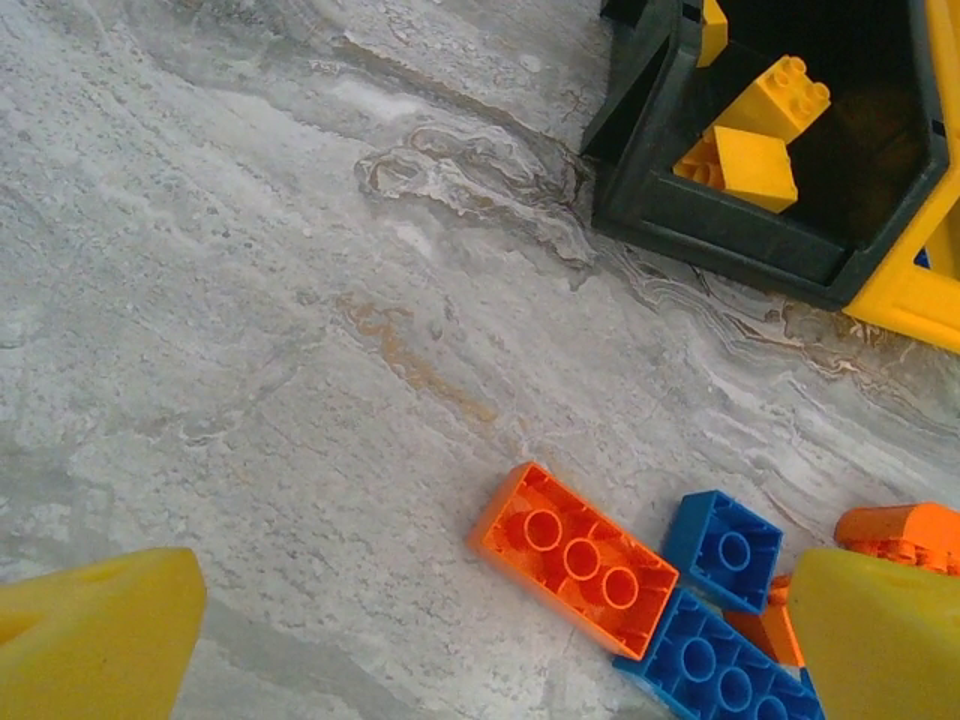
Question: If some code reports x(the blue lego at (722, 546)) > x(the red-orange lego at (542, 533)) for this photo, which way across the image, right or left, does its x-axis run?
Answer: right

Question: If every pixel's x is replaced by image width minus x, does the blue lego at (722, 546) then sit to the left or right of the red-orange lego at (542, 533)?
Answer: left

Question: Between the black bin at (872, 161) and the image centre, which has the larger pixel x-coordinate, the centre or the object?
Answer: the object

